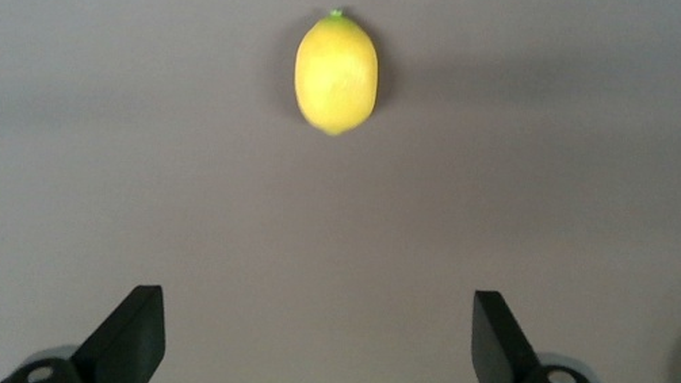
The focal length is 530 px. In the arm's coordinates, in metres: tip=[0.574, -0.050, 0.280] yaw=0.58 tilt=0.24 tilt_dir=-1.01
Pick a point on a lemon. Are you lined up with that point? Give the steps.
Lemon: at (336, 73)
Going straight down, the gripper lands at: (338, 100)
Gap right in the picture ≈ 0.000 m
Gap up in the picture ≈ 0.019 m
Picture right, in the arm's axes = (cos(yaw), sin(yaw)) = (cos(0.58), sin(0.58)) = (0.836, 0.548)
Picture up, in the arm's axes = (-sin(yaw), cos(yaw)) = (-0.548, 0.836)
Move = gap right × picture right + gap up × picture up = 0.000 × (0.836, 0.548) + 0.019 × (-0.548, 0.836) = (-0.010, 0.016) m
New position = tip + move = (0.574, -0.050) + (-0.010, 0.016) = (0.564, -0.034) m
Length of the move = √((-0.010)² + 0.016²) = 0.019 m
Lined up (within 0.02 m)? 0.019 < 0.02, so yes
